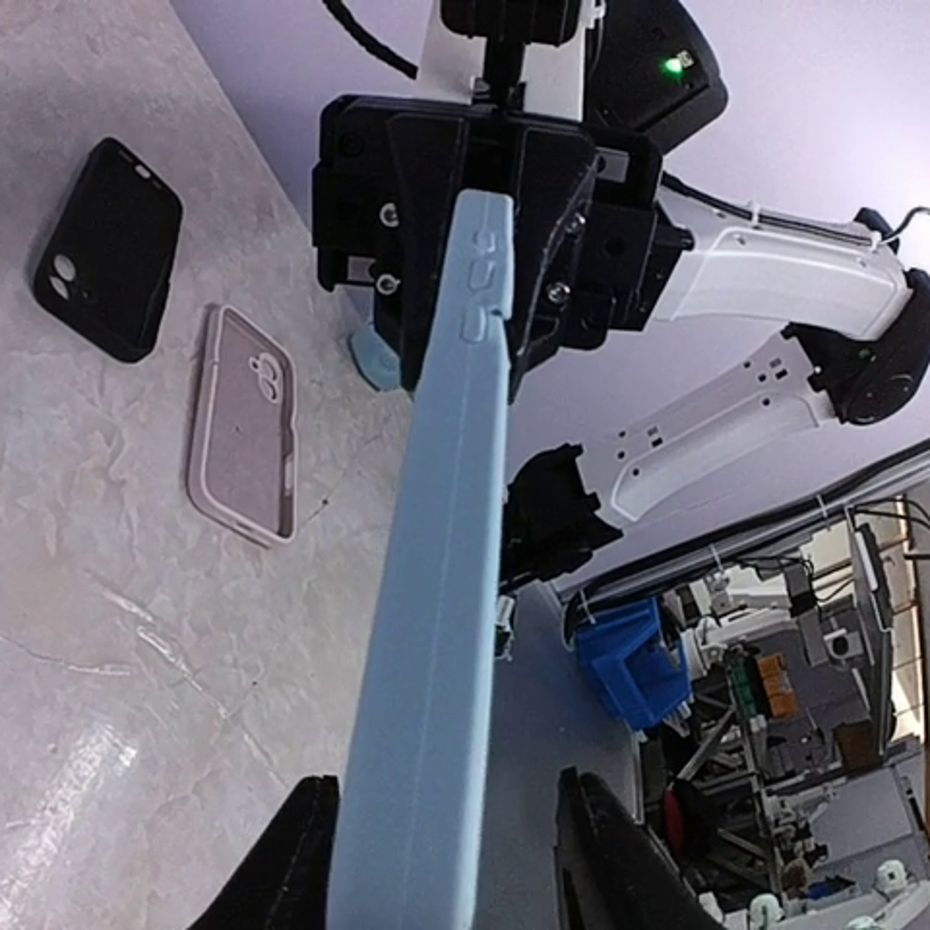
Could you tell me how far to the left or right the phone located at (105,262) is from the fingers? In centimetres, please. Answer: Measured left/right from the fingertips, the phone located at (105,262) sits 18.1 centimetres to the left.
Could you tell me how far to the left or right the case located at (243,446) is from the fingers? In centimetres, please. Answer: Measured left/right from the fingertips, the case located at (243,446) sits 11.5 centimetres to the left.
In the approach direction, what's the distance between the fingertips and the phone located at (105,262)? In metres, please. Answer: Depth-wise, along the approach, the phone located at (105,262) lies in front of the fingers by 0.281 metres.
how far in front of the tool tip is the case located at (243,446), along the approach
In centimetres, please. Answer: Looking down the gripper's axis, the fingertips are behind the case located at (243,446) by 29.1 centimetres.
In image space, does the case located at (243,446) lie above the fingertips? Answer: Yes.
